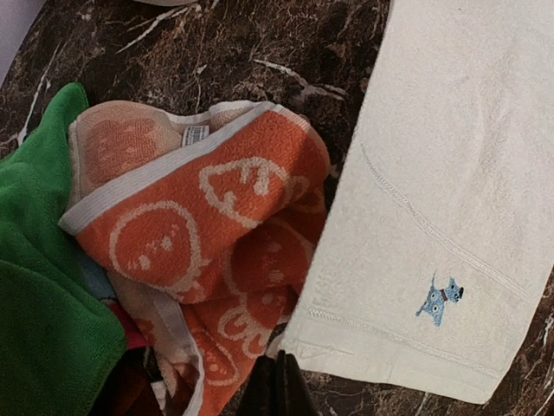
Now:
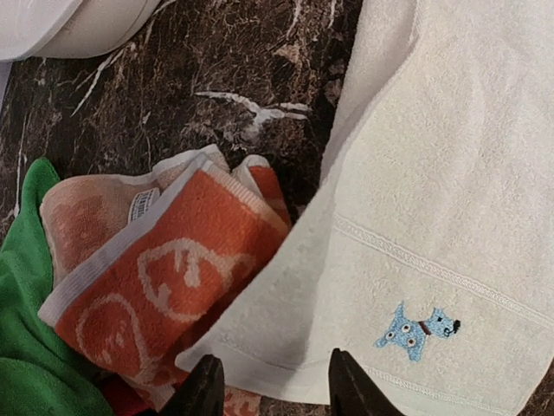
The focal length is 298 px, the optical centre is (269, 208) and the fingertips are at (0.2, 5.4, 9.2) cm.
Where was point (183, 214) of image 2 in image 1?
[253, 139]
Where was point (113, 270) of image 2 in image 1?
[167, 181]
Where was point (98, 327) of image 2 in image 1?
[139, 232]
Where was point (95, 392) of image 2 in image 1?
[106, 311]
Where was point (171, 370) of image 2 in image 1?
[208, 281]
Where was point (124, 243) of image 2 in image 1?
[182, 158]
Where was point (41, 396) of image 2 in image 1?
[40, 311]
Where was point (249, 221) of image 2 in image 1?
[313, 153]
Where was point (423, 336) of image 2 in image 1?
[442, 302]
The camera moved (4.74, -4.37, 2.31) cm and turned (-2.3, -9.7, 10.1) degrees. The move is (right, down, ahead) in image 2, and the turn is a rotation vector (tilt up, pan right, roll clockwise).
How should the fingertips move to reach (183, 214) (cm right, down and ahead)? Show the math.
Match in image 1: (253, 139)
Lens distortion: small
With the camera's turn undone = (253, 139) rotated by (2.3, 9.7, -10.1) degrees = (290, 126)
Parallax in x = 290 - 183 = 107 px
Pixels from centre = 290 - 269 = 21 px
Depth = (focal length * move right - pixels from centre * move ahead) / parallax = (298 * 4.74 - 21 * 2.31) / 107 = (1412.52 - 48.51) / 107 = 1364.01 / 107 = 12.7 cm
Right of the camera = (x - centre x) * depth / focal length = (183 - 269) * 12.7 / 298 = -3.7 cm
Down from the camera = (y - centre y) * depth / focal length = (214 - 208) * 12.7 / 298 = 0.3 cm
From the fingertips = (right, down, depth) - fingertips = (-3.7, 0.3, 12.7) - (0.2, 5.4, 9.2) = (-3.9, -5.1, 3.5) cm
Is that point where the fingertips would close? no
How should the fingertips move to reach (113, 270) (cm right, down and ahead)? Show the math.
Match in image 1: (167, 181)
Lens distortion: too large to triangulate
Estimated depth ≈ 13.0 cm
Right of the camera ≈ -7.6 cm
Down from the camera ≈ 3.0 cm
From the fingertips = (right, down, depth) - fingertips = (-7.6, 3.0, 13.0) - (0.2, 5.4, 9.2) = (-7.8, -2.4, 3.8) cm
Is that point where the fingertips would close? no
